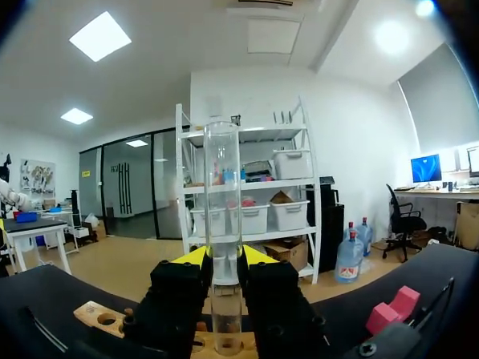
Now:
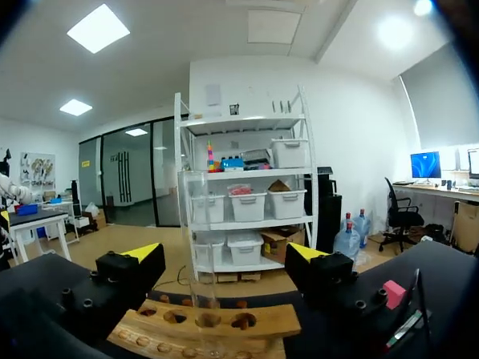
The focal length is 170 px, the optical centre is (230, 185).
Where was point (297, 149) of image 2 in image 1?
[299, 160]
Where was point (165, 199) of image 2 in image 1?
[166, 211]
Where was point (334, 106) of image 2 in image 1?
[334, 116]
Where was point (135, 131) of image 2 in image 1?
[135, 142]
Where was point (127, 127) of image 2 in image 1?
[128, 138]
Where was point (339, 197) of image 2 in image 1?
[342, 206]
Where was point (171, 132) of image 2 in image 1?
[172, 144]
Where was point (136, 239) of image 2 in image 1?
[137, 251]
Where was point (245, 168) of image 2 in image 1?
[247, 180]
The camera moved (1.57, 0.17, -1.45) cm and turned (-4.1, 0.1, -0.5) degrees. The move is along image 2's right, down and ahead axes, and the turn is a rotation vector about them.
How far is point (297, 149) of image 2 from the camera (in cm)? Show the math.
Same point in image 1: (299, 160)
Lens distortion: too large to triangulate
Estimated depth ≈ 126.1 cm
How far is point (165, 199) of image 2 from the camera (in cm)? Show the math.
Same point in image 1: (166, 211)
Lens distortion: small
With the camera's turn undone = (166, 211) rotated by (4.1, -0.1, 0.5) degrees = (166, 198)
Shift in x = 166 − 165 = 1 px, too small to triangulate
Estimated depth ≈ 327.1 cm
